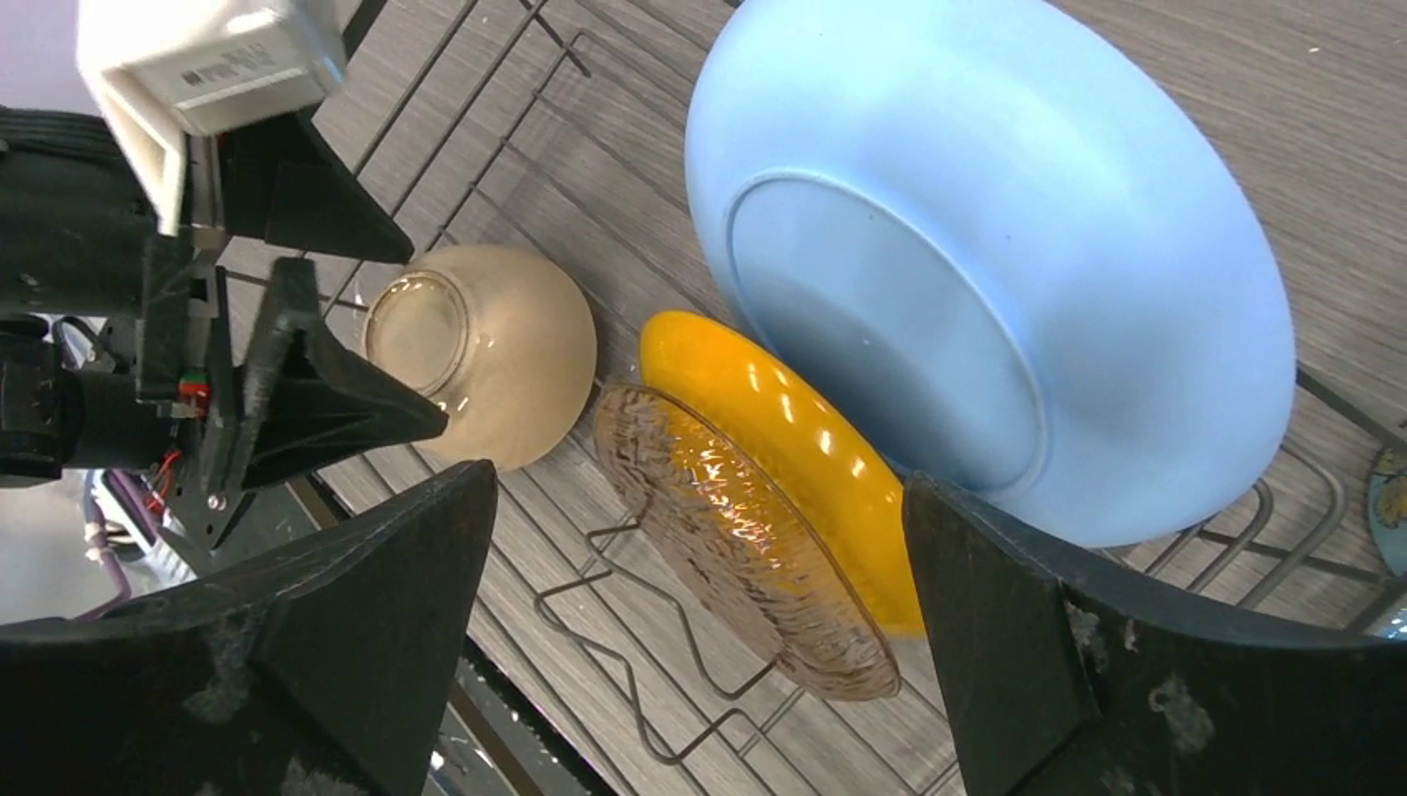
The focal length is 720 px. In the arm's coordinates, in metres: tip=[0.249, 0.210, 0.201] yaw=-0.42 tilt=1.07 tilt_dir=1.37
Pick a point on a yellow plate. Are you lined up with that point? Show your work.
Yellow plate: pixel (705, 365)
Going straight down, the gripper lands at: (775, 489)
Offset right in the image ≈ -0.021 m
Offset up in the image ≈ 0.038 m
Image right, in the arm's axes = (cos(yaw), sin(yaw)) = (cos(-0.42), sin(-0.42)) = (0.913, -0.408)
Image up, in the arm's axes = (-sin(yaw), cos(yaw)) = (0.408, 0.913)
Move = offset right × image right + offset up × image up = -0.021 × (0.913, -0.408) + 0.038 × (0.408, 0.913) = (-0.004, 0.043) m
Target = tip + move = (0.249, 0.210) + (-0.004, 0.043) = (0.245, 0.253) m
Length of the move = √((-0.004)² + 0.043²) = 0.043 m
Lined up (within 0.02 m)? 0.043 ≥ 0.02, so no
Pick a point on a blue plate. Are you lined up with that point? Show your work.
Blue plate: pixel (989, 256)
Going straight down, the gripper lands at: (775, 489)
Offset right in the image ≈ 0.061 m
Offset up in the image ≈ 0.048 m
Image right, in the arm's axes = (cos(yaw), sin(yaw)) = (cos(-0.42), sin(-0.42)) = (0.913, -0.408)
Image up, in the arm's axes = (-sin(yaw), cos(yaw)) = (0.408, 0.913)
Move = offset right × image right + offset up × image up = 0.061 × (0.913, -0.408) + 0.048 × (0.408, 0.913) = (0.075, 0.019) m
Target = tip + move = (0.249, 0.210) + (0.075, 0.019) = (0.324, 0.229) m
Length of the move = √(0.075² + 0.019²) = 0.077 m
Lined up (within 0.02 m)? 0.077 ≥ 0.02, so no
